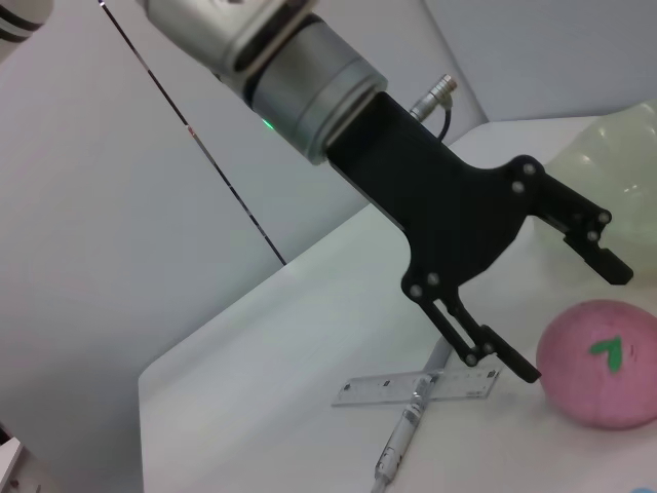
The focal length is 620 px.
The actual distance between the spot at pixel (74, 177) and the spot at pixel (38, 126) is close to 7.0 cm.
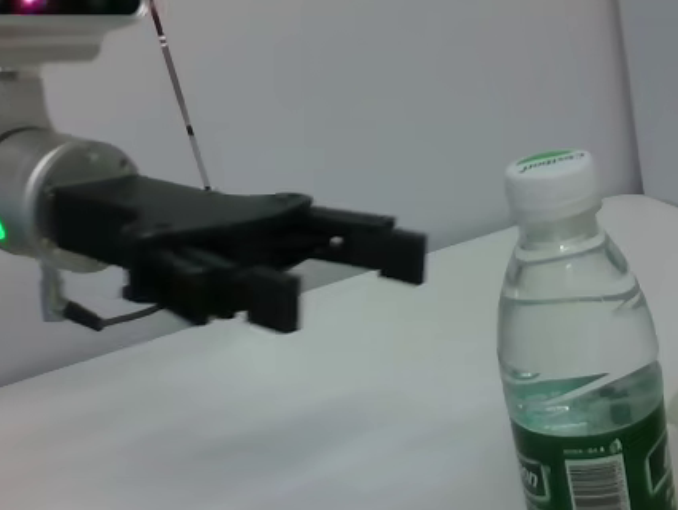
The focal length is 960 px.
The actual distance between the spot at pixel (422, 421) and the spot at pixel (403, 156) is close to 30.8 cm.
